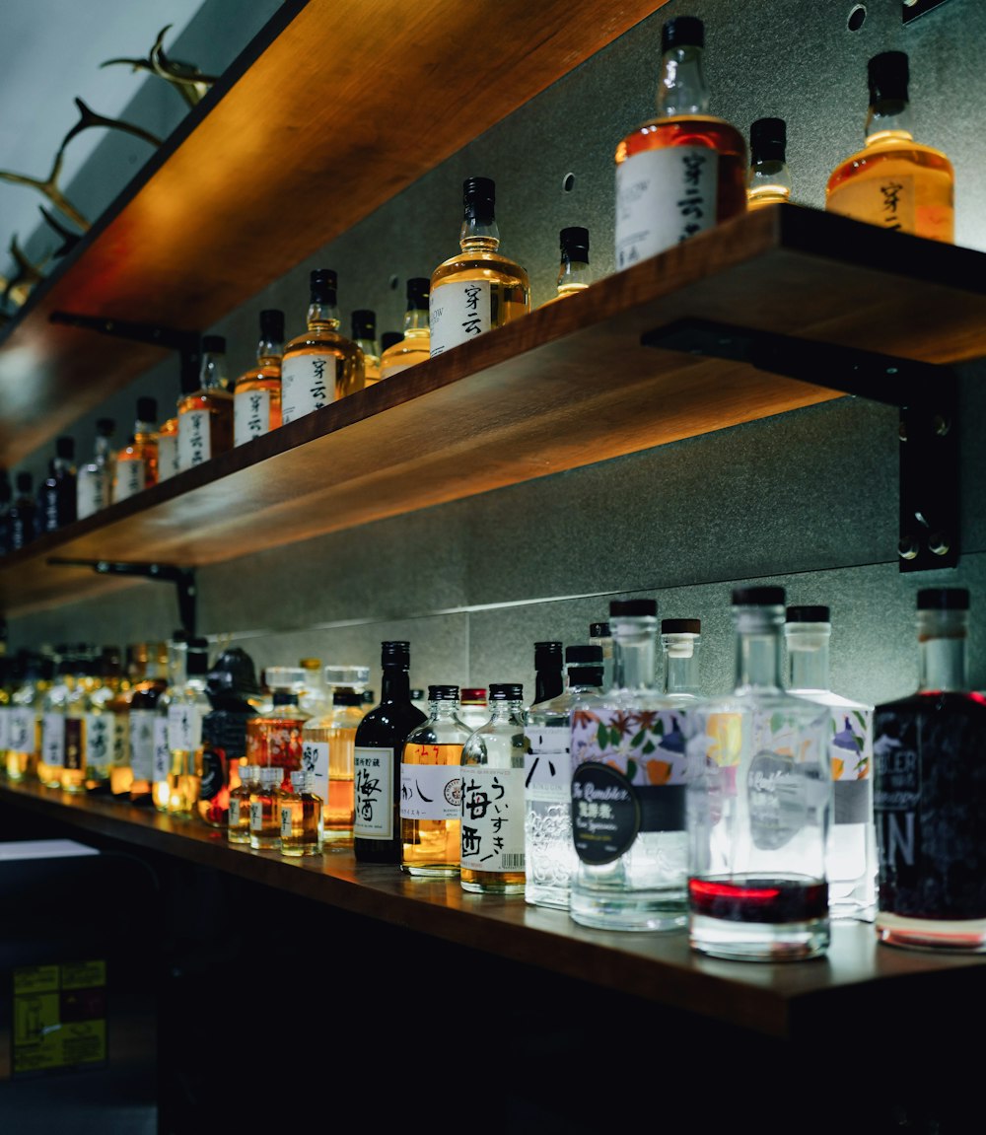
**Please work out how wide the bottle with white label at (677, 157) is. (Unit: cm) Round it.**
I'd say 10 cm.

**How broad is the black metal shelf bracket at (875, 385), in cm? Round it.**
It's about 4 cm across.

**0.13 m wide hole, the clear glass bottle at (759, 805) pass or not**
yep

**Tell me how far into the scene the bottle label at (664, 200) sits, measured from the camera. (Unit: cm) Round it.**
It's 141 cm away.

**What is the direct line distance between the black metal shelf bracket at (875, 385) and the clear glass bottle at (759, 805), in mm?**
Approximately 382 mm.

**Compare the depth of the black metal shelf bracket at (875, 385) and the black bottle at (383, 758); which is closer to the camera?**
The black metal shelf bracket.

